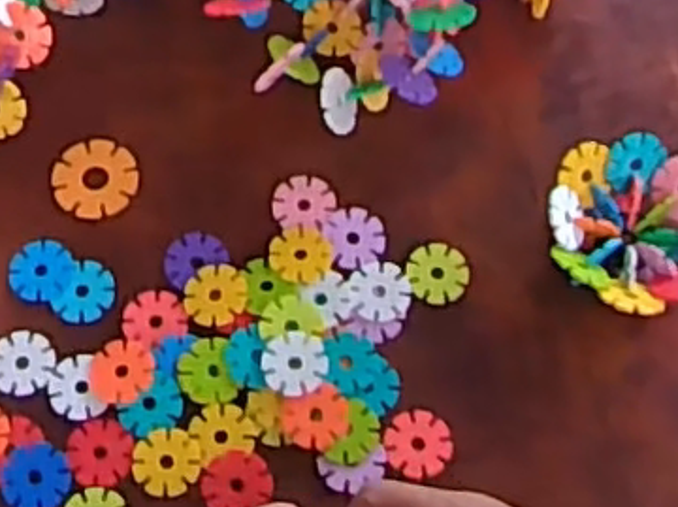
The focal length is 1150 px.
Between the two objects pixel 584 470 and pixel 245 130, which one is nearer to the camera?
pixel 584 470

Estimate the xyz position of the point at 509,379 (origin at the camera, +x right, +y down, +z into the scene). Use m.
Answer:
(0.082, 0.061, 0.555)

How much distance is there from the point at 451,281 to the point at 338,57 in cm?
13.4

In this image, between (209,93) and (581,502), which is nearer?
(581,502)

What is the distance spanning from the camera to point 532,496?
0.535m

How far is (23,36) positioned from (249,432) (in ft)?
0.708

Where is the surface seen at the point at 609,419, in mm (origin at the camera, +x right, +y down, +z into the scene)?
(130, 80, 554)

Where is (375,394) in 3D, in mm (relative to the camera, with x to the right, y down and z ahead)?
(18, 67, 548)

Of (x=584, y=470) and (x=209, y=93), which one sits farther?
(x=209, y=93)

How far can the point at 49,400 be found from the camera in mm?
543

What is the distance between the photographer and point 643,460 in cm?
54.3

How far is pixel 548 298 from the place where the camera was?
1.855 ft

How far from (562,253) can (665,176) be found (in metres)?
0.070

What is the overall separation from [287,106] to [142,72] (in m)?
0.080

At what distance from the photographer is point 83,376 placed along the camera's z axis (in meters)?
0.548

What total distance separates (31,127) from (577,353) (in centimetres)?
30.3

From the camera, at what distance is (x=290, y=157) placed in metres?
0.594

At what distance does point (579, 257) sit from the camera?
0.546 meters

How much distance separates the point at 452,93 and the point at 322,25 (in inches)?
3.05

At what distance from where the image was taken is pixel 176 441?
535 mm

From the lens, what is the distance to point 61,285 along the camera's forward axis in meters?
0.564
